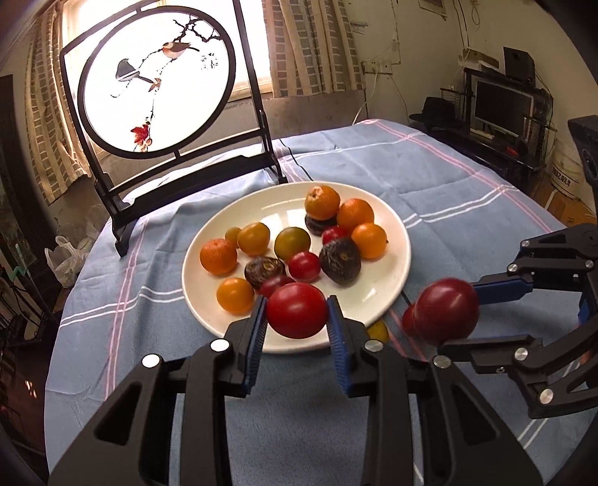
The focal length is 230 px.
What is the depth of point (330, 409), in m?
0.144
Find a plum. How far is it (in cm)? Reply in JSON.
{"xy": [445, 310], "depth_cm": 9.6}
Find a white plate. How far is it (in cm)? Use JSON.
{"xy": [389, 277], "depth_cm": 20.9}
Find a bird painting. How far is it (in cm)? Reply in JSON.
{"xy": [157, 82], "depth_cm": 26.4}
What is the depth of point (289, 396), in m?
0.156
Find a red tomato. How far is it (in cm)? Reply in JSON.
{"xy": [297, 309], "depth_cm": 10.3}
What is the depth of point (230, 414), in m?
0.147
